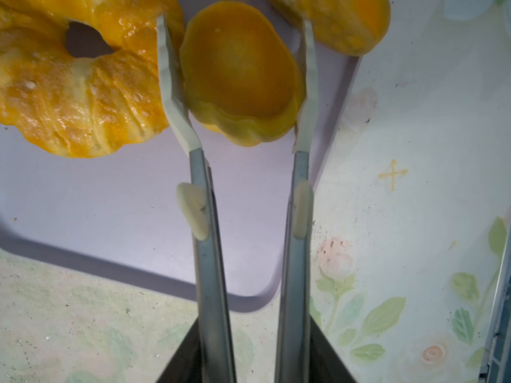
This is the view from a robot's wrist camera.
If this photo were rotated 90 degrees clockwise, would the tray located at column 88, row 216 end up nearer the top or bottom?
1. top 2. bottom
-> 1
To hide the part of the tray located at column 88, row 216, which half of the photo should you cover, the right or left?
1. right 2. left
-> 2
